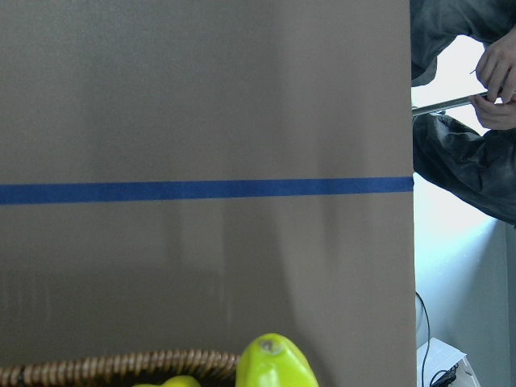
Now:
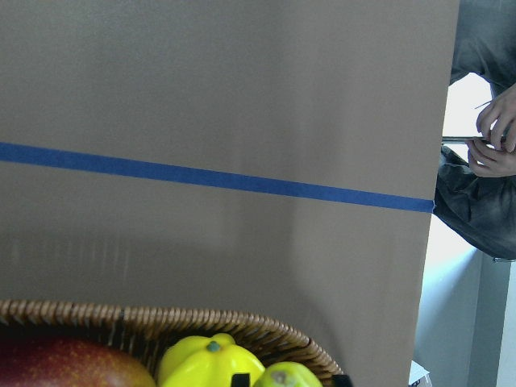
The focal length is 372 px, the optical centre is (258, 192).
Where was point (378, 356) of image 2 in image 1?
[374, 368]
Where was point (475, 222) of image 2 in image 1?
[487, 191]
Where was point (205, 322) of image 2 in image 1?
[132, 369]
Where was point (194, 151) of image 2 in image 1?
[108, 163]
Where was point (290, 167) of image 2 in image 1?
[230, 164]
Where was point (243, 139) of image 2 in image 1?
[167, 141]
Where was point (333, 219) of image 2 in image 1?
[293, 217]
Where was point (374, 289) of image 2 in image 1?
[357, 291]
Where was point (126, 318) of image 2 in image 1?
[28, 381]
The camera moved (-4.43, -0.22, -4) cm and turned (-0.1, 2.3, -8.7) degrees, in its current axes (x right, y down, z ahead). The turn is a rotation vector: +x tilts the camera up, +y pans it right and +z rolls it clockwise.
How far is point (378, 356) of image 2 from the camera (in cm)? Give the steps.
In image 1: (374, 368)
Lens distortion: small
Without the rotation = (374, 368) rotated by (0.1, -2.3, 8.7) degrees = (330, 380)
Shift in x = 330 - 378 = -48 px
Pixels from centre = 330 - 258 = 72 px
Depth = (focal length * move right - pixels from centre * move ahead) / shift = (372 * (-4.43) - 72 * (-4)) / (-48) = (-1647.96 - (-288)) / (-48) = -1359.96 / (-48) = 28.3 cm
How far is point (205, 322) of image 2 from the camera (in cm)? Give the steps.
In image 1: (132, 369)
Lens distortion: small
Without the rotation = (132, 369) rotated by (0.1, -2.3, 8.7) degrees = (89, 348)
Shift in x = 89 - 205 = -116 px
Pixels from centre = 89 - 258 = -169 px
Depth = (focal length * move right - pixels from centre * move ahead) / shift = (372 * (-4.43) - (-169) * (-4)) / (-116) = (-1647.96 - 676) / (-116) = -2323.96 / (-116) = 20.0 cm
